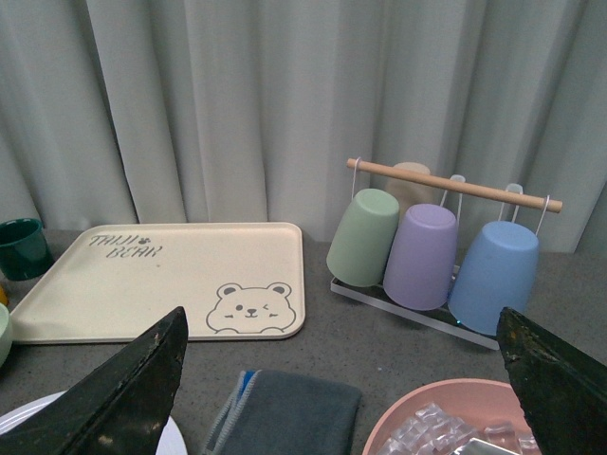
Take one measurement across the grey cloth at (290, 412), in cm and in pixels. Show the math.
Actual size ~ 13.3 cm
Edges: (219, 412), (357, 412)
Size in pixels = 357 - 219 = 138 px
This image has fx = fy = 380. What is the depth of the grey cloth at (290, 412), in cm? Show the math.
Distance = focal length * actual size / size in pixels = 380 * 13.3 / 138 = 36.6 cm
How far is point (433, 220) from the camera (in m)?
0.40
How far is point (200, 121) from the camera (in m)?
0.56
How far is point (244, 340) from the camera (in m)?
0.46
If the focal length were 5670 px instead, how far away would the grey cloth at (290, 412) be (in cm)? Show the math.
Distance = focal length * actual size / size in pixels = 5670 * 13.3 / 138 = 546.5 cm
